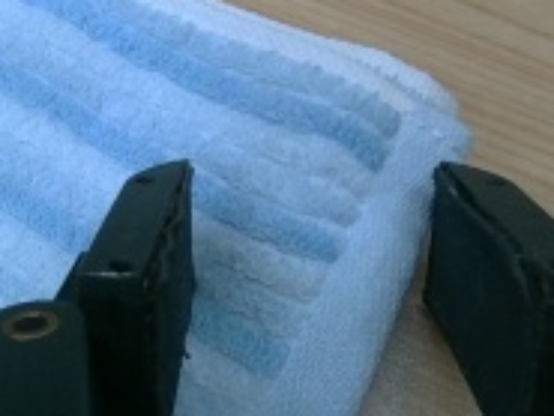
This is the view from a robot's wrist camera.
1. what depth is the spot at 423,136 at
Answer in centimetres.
8.9cm
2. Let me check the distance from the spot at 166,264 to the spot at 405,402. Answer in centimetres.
5.1cm
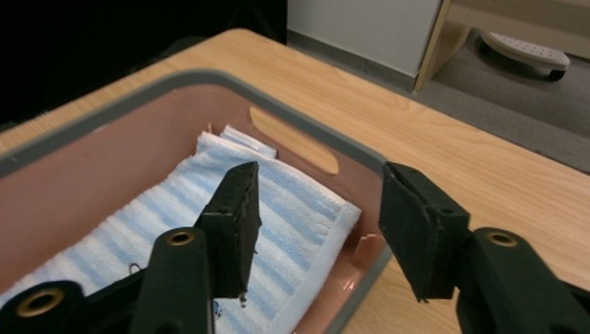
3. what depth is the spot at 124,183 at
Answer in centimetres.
22.8cm
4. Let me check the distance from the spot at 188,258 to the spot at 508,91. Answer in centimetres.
162.1cm
